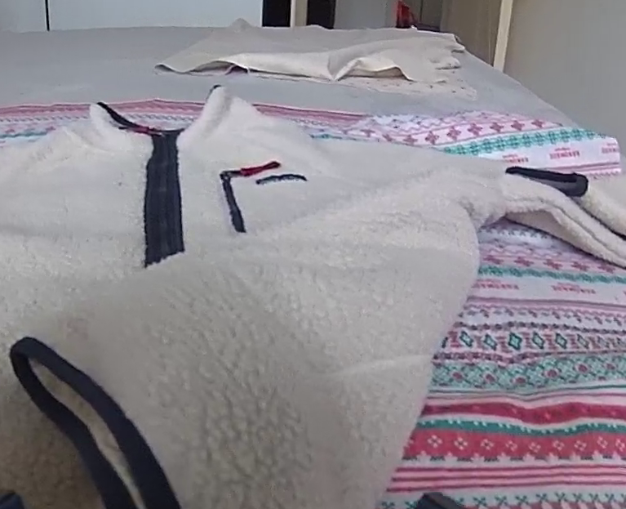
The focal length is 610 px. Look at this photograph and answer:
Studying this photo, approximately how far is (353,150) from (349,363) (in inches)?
14.72

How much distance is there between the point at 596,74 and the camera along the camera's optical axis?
5.434ft

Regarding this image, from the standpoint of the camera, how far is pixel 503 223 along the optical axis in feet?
1.694

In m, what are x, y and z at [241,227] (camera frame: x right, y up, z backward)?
(-0.051, 0.020, -0.441)

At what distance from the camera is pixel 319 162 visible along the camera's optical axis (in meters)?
0.556

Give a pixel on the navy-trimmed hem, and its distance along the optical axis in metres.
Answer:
(111, 447), 0.169 metres

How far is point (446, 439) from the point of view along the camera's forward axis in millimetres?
275

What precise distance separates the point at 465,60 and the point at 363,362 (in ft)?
3.794

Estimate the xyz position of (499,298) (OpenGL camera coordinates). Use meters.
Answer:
(0.126, -0.026, -0.397)

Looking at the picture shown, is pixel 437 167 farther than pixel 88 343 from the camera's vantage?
Yes

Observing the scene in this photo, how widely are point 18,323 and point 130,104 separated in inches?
20.90

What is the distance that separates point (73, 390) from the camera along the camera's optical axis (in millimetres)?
230

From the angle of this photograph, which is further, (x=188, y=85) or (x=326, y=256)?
(x=188, y=85)

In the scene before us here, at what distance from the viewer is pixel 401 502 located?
9.42 inches

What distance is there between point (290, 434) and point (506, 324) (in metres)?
0.221

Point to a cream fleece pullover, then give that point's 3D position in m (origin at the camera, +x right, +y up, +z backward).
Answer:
(62, 251), at (-0.163, 0.005, -0.375)

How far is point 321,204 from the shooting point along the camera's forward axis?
19.08 inches

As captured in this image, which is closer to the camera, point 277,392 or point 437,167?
point 277,392

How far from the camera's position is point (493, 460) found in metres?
0.266
